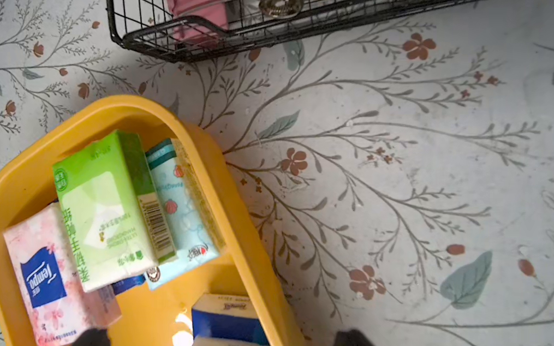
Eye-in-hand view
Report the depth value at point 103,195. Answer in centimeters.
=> 19.7
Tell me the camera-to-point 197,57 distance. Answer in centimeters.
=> 23.8
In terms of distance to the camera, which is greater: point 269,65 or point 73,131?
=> point 269,65
